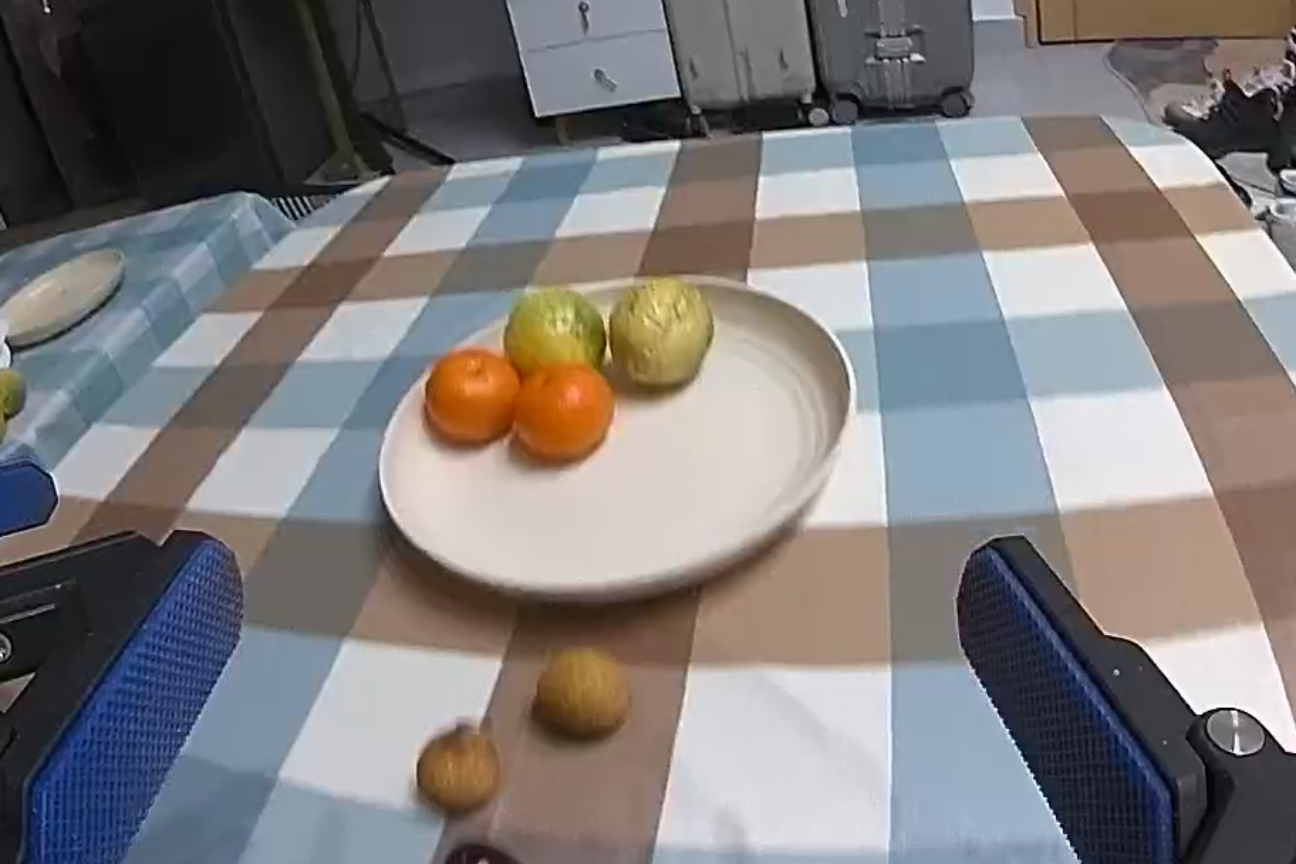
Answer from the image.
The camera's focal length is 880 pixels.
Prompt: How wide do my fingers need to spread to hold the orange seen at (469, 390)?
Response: 40 mm

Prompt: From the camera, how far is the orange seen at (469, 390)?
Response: 383 mm

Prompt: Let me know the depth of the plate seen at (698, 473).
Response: 352 mm

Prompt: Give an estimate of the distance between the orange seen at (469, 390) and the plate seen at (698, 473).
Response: 107 mm

